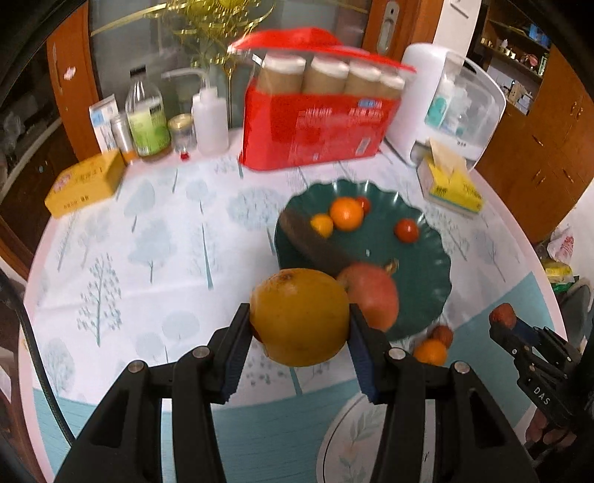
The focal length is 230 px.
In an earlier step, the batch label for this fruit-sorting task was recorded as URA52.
**Question:** Assess if pixel 421,353 is at a larger distance from the camera than pixel 133,97.
**Answer:** no

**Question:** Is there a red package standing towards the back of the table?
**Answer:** Yes, there is.

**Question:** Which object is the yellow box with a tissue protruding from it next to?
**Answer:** The yellow tissue box is next to a white appliance.

**Question:** Is the large yellow-orange fruit located at 299,316 farther from the camera than the green plate located at 427,260, or is it the other way around?
**Answer:** the green plate

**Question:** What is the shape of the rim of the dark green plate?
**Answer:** The rim of the plate is scalloped.

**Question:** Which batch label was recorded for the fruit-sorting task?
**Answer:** The recorded batch label was URA52.

**Question:** Less than 50 centimeters between the lens and the reddish fruit located at 443,333?
**Answer:** yes

